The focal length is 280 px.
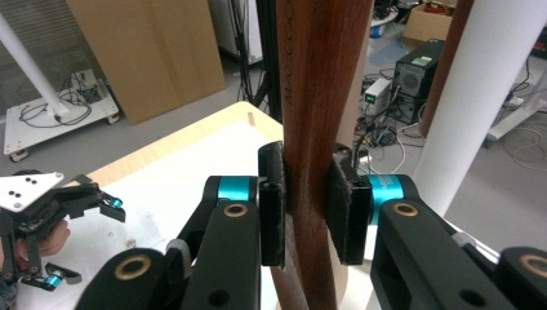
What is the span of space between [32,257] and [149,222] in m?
0.18

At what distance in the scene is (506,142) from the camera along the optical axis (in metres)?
1.46

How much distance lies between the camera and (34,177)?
334 millimetres

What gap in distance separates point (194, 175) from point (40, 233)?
0.27m

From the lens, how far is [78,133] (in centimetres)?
188.3

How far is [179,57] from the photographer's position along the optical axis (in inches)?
72.11

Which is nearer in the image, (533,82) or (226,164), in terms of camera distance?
(226,164)

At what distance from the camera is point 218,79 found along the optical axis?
2.07 meters

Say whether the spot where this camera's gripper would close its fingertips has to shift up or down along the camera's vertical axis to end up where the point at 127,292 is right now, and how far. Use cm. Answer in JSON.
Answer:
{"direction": "down", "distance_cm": 1.7}

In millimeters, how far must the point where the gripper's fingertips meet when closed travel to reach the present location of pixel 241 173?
470

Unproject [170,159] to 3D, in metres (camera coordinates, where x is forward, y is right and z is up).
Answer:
(0.629, -0.231, -0.012)

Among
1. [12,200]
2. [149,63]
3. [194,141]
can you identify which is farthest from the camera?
[149,63]

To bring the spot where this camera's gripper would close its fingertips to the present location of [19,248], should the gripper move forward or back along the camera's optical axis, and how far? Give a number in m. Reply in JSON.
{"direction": "forward", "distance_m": 0.227}

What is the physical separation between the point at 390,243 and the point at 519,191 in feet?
5.21

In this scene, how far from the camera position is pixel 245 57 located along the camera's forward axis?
1.46 metres

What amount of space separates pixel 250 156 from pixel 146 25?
1.44 m

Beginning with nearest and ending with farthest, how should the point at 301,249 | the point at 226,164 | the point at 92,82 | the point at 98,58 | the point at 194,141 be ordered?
1. the point at 301,249
2. the point at 226,164
3. the point at 194,141
4. the point at 98,58
5. the point at 92,82

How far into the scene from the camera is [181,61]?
1849 millimetres

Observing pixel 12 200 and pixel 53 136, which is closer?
pixel 12 200

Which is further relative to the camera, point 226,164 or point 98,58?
point 98,58

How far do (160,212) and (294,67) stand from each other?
0.52 meters

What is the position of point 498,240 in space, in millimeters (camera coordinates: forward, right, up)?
(1089, 880, -339)

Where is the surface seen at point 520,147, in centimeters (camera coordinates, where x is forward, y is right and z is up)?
(142.1, 126.0, 3.2)

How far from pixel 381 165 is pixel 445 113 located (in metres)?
1.41

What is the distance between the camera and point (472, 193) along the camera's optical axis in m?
1.25

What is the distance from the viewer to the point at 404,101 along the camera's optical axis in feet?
5.19

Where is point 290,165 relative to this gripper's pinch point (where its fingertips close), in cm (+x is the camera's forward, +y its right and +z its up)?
(-2.3, -0.3, 0.3)
